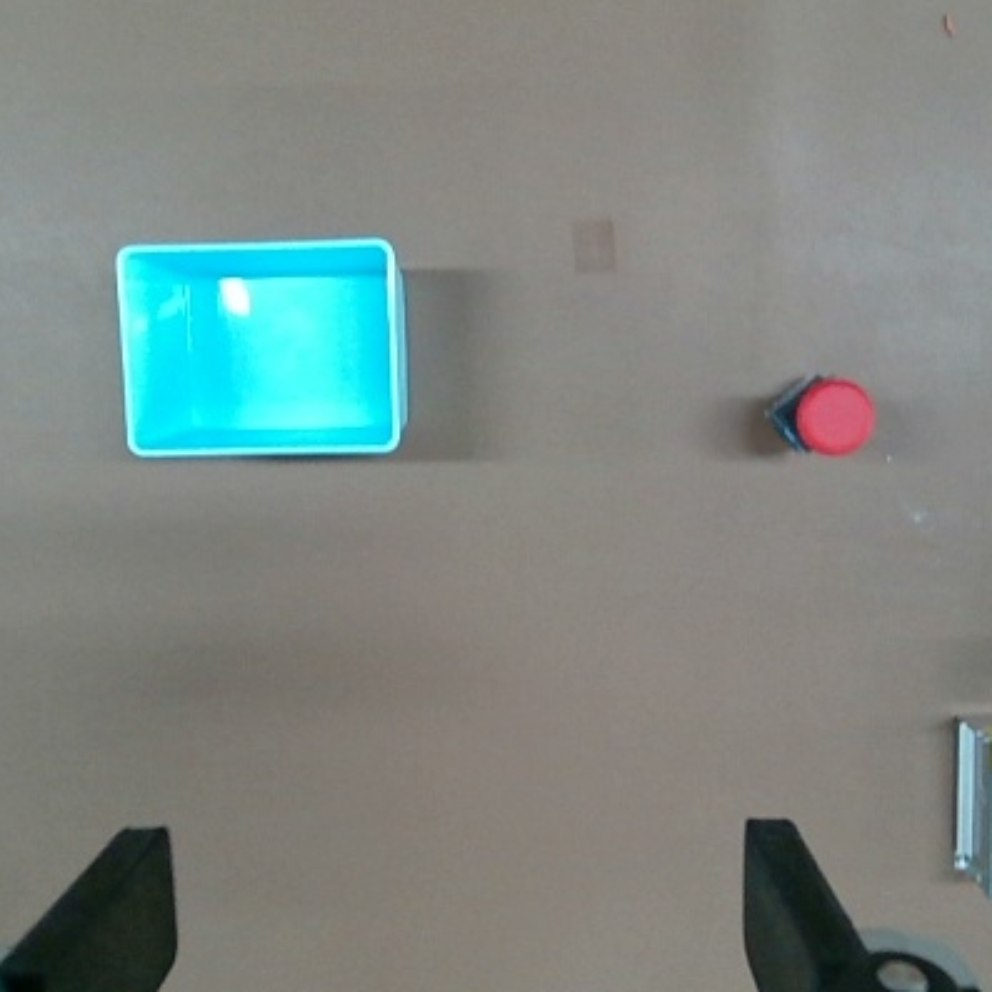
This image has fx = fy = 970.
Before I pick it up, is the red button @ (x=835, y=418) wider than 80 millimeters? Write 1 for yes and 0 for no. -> 0
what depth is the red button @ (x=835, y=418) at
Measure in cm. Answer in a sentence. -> From the lens, the red button @ (x=835, y=418) is about 48.4 centimeters away.
